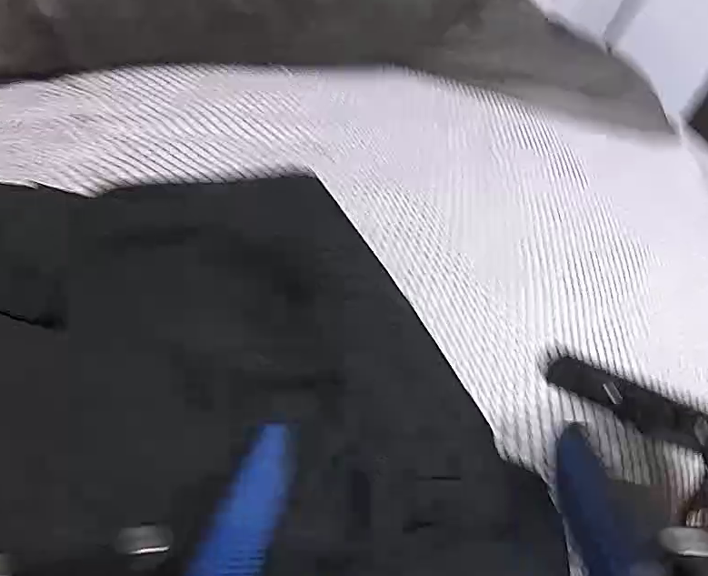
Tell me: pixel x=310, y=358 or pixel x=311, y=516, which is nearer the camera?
pixel x=311, y=516
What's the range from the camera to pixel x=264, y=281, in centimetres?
34.4
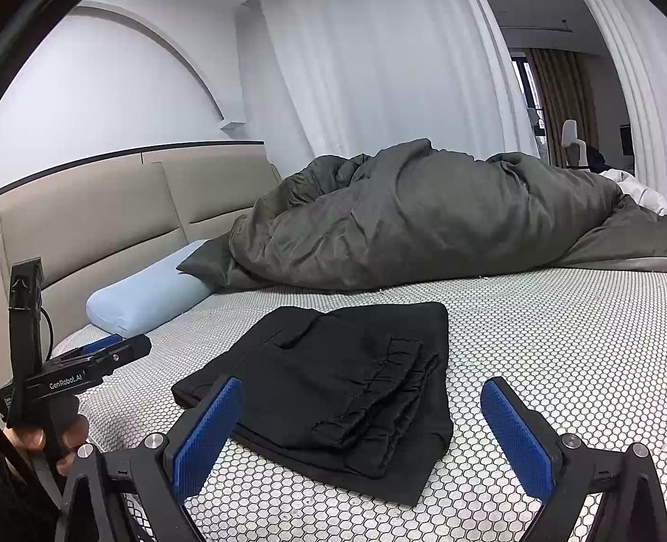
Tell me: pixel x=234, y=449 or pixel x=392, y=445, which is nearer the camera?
pixel x=392, y=445
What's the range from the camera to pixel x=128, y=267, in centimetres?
110.6
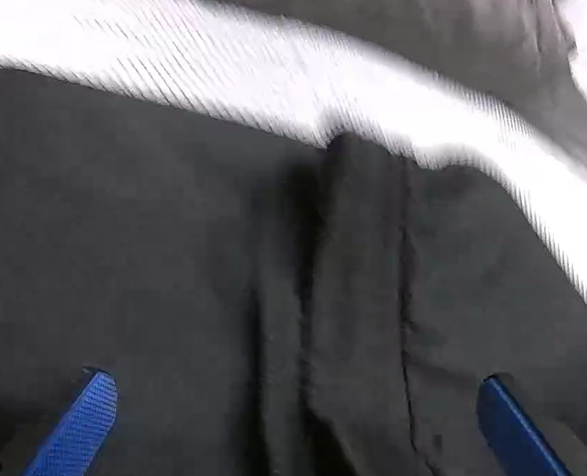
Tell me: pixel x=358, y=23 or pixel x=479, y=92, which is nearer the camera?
pixel x=358, y=23
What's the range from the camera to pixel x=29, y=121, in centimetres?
18.9
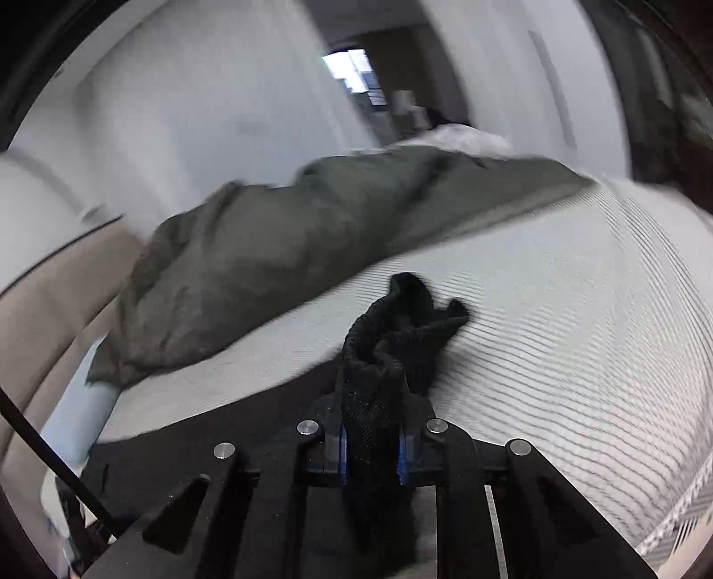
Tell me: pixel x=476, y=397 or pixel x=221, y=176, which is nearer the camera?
pixel x=476, y=397
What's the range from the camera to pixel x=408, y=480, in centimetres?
6.2
